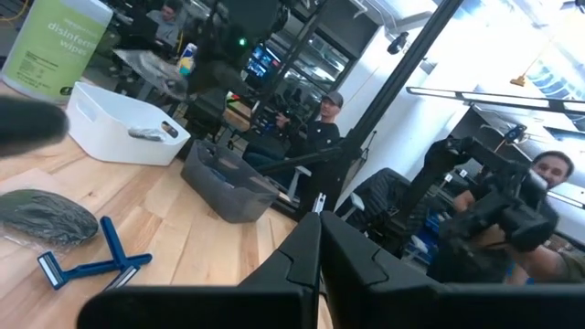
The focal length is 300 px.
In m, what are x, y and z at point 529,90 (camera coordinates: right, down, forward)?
(2.006, -0.652, 2.495)

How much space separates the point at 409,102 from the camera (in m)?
3.852

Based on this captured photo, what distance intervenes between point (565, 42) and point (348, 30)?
8.093ft

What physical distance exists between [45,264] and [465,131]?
4.762 m

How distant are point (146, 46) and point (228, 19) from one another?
383.1 cm

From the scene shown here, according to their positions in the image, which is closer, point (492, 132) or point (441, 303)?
point (441, 303)

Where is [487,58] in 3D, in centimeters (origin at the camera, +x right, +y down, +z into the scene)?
(182.9, -102.7, 277.5)

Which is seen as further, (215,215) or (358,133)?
(358,133)

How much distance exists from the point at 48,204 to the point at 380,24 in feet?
14.243

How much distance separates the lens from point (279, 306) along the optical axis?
0.035 metres

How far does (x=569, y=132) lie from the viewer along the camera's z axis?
10.805 feet

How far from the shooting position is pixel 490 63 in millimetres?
2773

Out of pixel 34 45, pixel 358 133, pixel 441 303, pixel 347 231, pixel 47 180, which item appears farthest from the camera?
pixel 358 133

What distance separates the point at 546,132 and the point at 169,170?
15.361ft

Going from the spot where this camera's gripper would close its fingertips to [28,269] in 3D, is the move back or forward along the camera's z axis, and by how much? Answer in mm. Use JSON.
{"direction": "forward", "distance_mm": 168}

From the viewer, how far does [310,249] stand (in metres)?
0.074

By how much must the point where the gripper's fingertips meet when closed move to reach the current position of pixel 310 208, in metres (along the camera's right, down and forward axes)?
(0.034, 0.098, 0.730)

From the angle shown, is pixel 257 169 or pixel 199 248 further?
pixel 257 169

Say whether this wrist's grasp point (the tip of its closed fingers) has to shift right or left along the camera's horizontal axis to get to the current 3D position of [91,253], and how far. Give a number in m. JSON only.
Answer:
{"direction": "left", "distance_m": 0.241}

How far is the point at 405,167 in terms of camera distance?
12.755 ft

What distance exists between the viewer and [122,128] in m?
0.495

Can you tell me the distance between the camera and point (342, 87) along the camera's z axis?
13.218ft

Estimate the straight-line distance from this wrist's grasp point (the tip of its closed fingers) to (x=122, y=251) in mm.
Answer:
319

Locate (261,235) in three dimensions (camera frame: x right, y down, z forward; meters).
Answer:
(-0.071, 0.147, 0.641)

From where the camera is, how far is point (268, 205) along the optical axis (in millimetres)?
667

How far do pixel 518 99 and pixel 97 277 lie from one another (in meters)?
3.236

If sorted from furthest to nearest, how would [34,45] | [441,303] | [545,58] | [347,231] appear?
[545,58] → [34,45] → [347,231] → [441,303]
